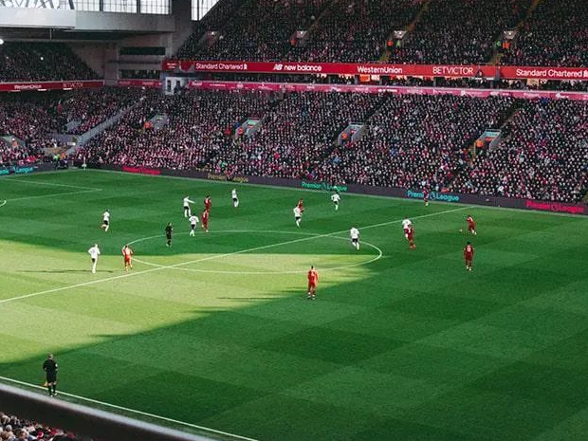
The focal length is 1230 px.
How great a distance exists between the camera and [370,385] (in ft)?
86.2

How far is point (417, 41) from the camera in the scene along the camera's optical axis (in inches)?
3073

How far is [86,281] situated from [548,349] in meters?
15.5

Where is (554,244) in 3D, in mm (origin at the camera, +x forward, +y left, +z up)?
(47243, -9934, -906)

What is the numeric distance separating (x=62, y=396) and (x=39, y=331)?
7.34 m

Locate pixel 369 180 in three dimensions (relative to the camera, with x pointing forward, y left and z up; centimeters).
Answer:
(6599, -402, 213)

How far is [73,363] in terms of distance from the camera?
1114 inches

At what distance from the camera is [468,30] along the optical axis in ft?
254

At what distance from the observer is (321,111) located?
7760 cm

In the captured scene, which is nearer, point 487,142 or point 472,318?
point 472,318

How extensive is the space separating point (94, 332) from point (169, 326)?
1.96 m

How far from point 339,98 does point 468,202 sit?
20014 mm

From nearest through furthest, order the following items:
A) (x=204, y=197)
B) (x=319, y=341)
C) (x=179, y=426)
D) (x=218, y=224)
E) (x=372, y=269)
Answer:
(x=179, y=426) → (x=319, y=341) → (x=372, y=269) → (x=218, y=224) → (x=204, y=197)

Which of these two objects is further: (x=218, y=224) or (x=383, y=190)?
(x=383, y=190)

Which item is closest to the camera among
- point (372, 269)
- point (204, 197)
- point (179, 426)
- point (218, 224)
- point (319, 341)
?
point (179, 426)

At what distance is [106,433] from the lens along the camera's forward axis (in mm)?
2848

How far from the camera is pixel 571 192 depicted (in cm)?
5891

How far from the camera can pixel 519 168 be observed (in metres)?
62.9

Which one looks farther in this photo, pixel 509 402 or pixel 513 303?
pixel 513 303

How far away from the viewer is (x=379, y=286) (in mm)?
37812

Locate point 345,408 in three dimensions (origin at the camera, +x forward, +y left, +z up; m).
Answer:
(24.63, -1.03, -3.75)

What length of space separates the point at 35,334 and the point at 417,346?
31.8ft

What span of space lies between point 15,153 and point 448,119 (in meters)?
26.8
